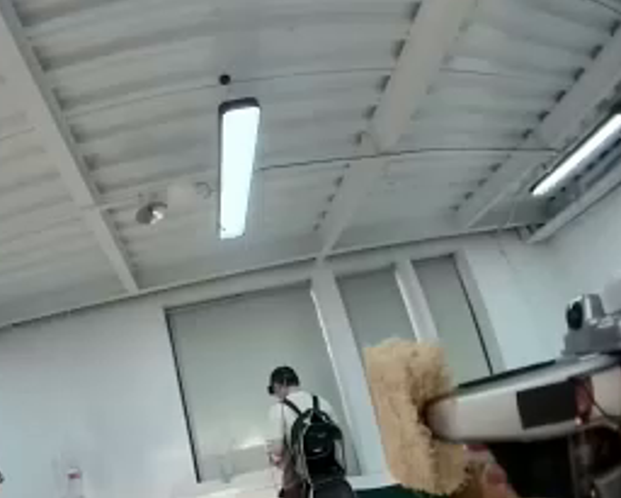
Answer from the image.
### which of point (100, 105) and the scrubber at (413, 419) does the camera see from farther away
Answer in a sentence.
Looking at point (100, 105) and the scrubber at (413, 419), the one further back is point (100, 105).

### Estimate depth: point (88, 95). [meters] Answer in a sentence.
The distance from the camera to point (88, 95) comes out to 1.48 metres.

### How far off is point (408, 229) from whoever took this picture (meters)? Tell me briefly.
The camera is separated from point (408, 229) by 3.89 metres.

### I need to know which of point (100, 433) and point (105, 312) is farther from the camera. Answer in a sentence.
Of the pair point (100, 433) and point (105, 312), the one farther out is point (105, 312).

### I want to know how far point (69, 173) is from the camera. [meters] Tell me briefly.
The scene depth at point (69, 173) is 1.58 metres.

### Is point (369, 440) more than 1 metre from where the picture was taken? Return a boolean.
true

